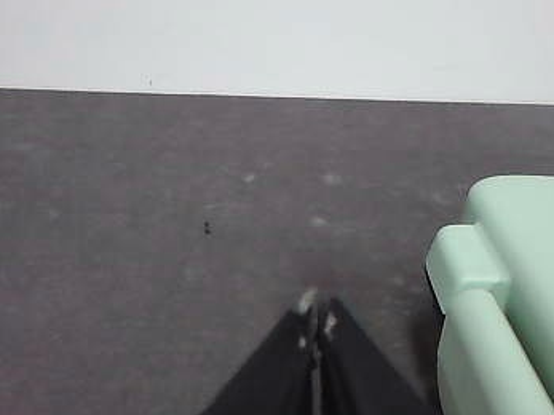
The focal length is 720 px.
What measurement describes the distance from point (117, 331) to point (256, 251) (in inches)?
4.25

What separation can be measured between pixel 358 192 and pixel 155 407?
0.254 metres

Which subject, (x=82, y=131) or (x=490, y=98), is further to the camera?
(x=490, y=98)

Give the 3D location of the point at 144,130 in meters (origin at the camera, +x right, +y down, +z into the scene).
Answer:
(-0.116, -0.068, 0.639)

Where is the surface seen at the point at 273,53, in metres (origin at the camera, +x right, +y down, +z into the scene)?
(-0.003, -0.153, 0.710)

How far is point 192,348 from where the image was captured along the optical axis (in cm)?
37.5

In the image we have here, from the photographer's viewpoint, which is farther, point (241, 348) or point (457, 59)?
point (457, 59)

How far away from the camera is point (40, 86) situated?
714 millimetres

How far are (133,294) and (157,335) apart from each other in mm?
41

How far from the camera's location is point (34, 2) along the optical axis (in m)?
0.675

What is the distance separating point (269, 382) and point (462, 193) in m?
0.472

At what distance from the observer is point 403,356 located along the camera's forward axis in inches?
14.73

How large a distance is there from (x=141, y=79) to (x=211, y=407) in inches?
25.80

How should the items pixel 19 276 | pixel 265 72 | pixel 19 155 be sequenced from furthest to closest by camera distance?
1. pixel 265 72
2. pixel 19 155
3. pixel 19 276

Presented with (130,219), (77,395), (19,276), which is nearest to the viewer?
(77,395)

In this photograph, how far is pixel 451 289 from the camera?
0.302m

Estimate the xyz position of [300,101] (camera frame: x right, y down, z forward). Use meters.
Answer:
(0.024, -0.107, 0.723)

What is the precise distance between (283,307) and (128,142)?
0.863 feet

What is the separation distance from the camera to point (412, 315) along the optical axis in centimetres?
40.5

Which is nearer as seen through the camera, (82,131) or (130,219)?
(130,219)

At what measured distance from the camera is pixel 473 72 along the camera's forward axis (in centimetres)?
73.4

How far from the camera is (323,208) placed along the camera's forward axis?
0.515 meters

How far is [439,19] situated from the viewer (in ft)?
2.313
